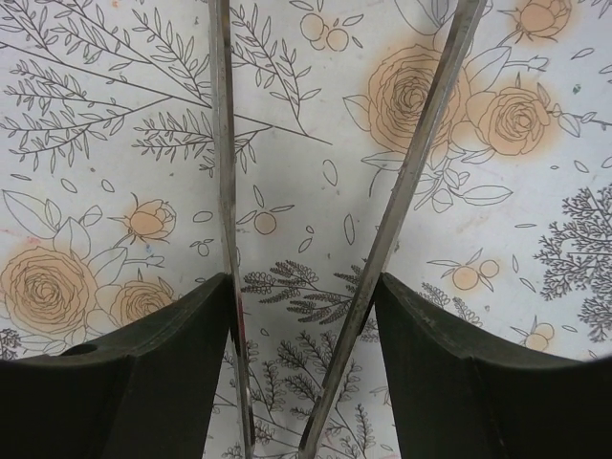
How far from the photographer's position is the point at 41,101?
0.143m

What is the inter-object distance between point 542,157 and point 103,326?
199 mm

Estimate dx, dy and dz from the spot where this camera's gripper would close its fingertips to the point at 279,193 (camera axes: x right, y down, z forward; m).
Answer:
(-0.009, -0.035, 0.003)

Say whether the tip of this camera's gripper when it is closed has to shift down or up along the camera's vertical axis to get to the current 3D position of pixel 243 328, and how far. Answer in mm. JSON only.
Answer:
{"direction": "down", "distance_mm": 22}

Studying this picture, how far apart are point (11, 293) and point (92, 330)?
0.037 metres

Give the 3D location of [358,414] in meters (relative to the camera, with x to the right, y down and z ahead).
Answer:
(0.024, 0.085, 0.176)

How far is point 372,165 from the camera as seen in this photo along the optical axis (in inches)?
5.95

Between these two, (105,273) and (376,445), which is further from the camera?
(376,445)

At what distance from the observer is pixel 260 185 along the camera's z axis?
15.2 centimetres

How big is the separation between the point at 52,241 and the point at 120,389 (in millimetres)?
120

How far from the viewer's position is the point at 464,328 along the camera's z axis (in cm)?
9.0

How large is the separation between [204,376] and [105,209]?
83 millimetres

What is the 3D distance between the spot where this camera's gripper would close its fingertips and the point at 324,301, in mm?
20

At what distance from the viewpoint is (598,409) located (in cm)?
4.1

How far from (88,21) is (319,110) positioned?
9.2 centimetres

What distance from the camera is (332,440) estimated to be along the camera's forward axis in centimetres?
17.9

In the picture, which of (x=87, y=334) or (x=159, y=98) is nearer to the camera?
(x=159, y=98)

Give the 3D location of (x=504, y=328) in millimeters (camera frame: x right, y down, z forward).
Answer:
(89, 43, 168)

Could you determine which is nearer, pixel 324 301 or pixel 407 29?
pixel 407 29

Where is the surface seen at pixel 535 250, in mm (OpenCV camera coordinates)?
(99, 7, 160)

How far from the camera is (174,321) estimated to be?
95 mm

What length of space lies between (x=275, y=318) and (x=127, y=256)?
0.223ft

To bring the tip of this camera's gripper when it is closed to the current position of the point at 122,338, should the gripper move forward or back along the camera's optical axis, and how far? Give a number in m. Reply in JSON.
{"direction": "back", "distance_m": 0.066}

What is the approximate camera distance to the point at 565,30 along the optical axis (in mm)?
142

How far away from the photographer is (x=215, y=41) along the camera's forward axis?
0.140 meters
